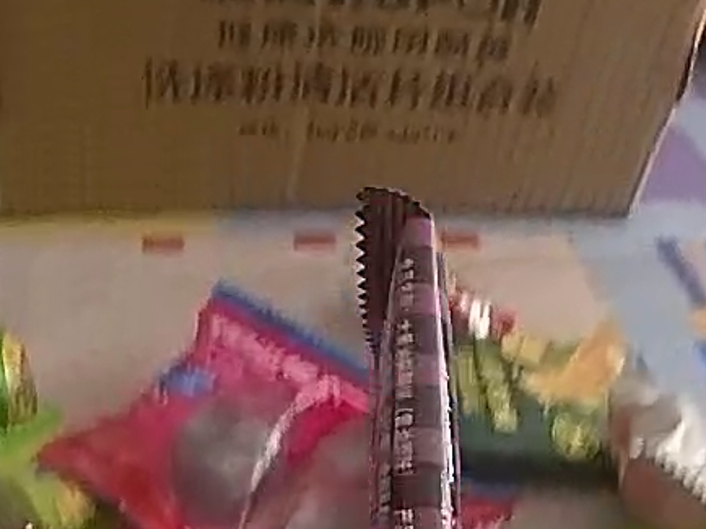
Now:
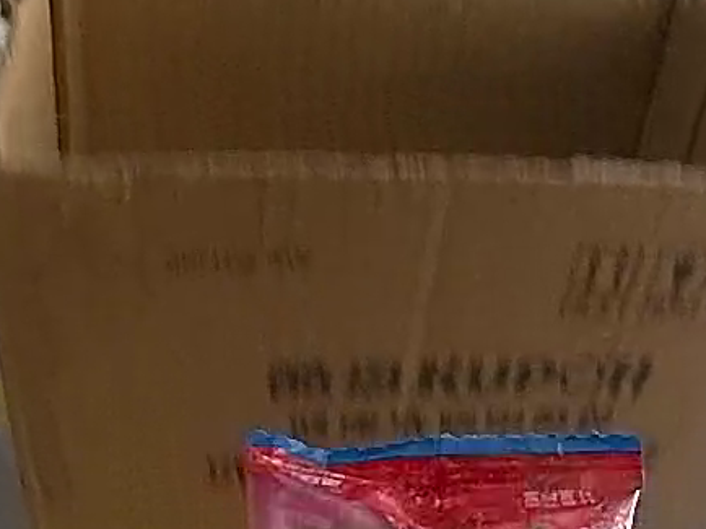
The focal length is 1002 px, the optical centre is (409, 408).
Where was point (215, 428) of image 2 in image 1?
[153, 31]
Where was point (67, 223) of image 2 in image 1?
out of view
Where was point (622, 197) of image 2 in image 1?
out of view
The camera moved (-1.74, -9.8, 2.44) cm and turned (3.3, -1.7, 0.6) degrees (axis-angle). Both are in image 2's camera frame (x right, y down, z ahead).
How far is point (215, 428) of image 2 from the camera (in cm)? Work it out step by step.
Same point in image 1: (153, 31)
Lens distortion: too large to triangulate
Depth by eye ≈ 25.3 cm
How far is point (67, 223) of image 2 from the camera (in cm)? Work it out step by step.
Same point in image 1: out of view, so can't triangulate
Depth by eye ≈ 20.1 cm
